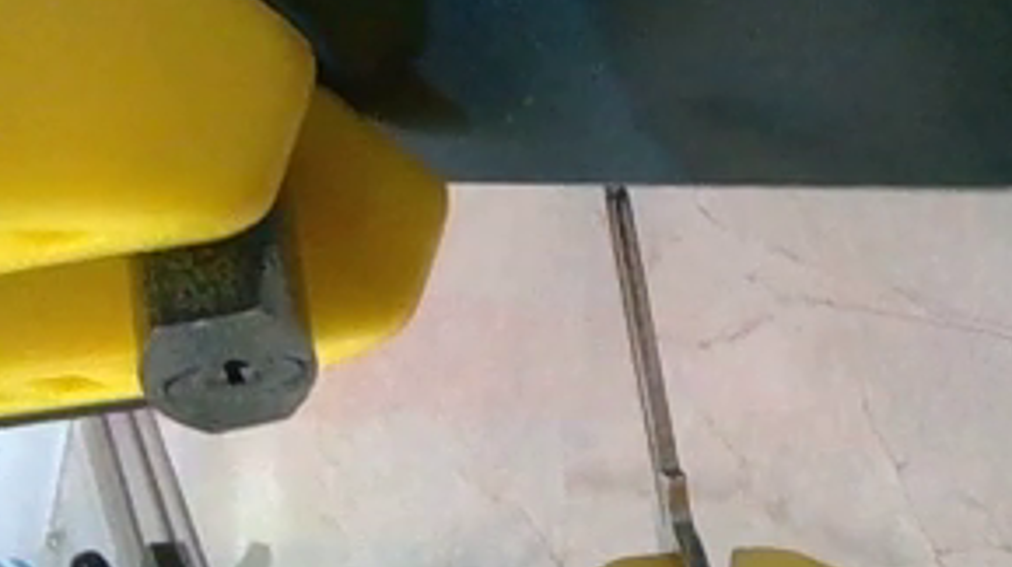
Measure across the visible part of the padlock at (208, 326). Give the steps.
True size ≈ 1.2 cm
Endpoints: (145, 337), (303, 310)
Size in pixels = √((303 - 145)² + (337 - 310)²) = 160 px
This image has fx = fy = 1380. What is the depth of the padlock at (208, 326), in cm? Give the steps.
Depth = focal length · true size / size in pixels = 1380 · 1.2 / 160 = 10.3 cm
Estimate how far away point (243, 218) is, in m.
0.097
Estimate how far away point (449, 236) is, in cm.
36.0
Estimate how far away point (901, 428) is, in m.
0.214
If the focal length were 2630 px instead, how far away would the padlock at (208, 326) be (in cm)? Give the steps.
Depth = focal length · true size / size in pixels = 2630 · 1.2 / 160 = 19.7 cm
